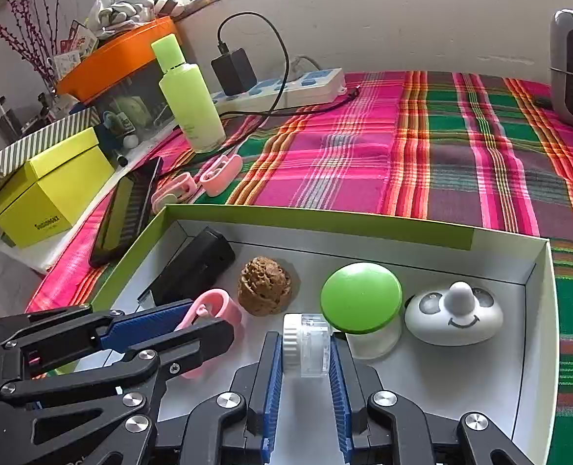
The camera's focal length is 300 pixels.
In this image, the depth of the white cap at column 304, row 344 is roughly 10.8 cm.
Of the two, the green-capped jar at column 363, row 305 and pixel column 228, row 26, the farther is pixel column 228, row 26.
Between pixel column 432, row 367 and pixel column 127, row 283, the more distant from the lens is pixel column 127, row 283.
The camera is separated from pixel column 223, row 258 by 18.6 cm.
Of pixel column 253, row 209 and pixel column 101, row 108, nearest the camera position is pixel column 253, row 209.
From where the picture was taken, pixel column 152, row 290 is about 16.8 cm away.
